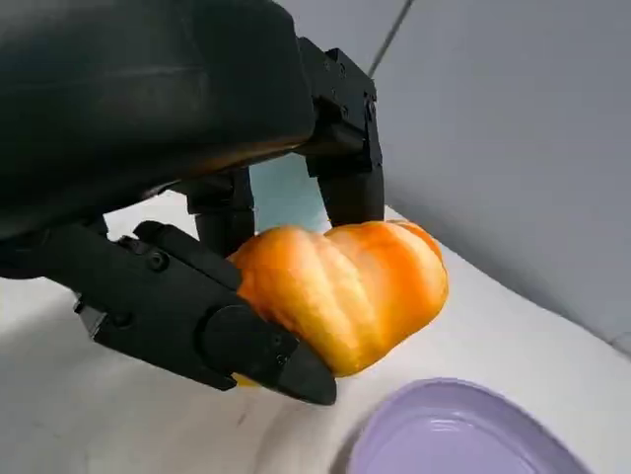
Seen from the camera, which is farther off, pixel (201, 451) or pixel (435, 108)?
pixel (435, 108)

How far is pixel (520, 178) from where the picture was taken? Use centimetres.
36.4 centimetres

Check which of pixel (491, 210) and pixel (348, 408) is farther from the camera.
pixel (491, 210)

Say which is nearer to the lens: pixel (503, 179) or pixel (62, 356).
pixel (62, 356)

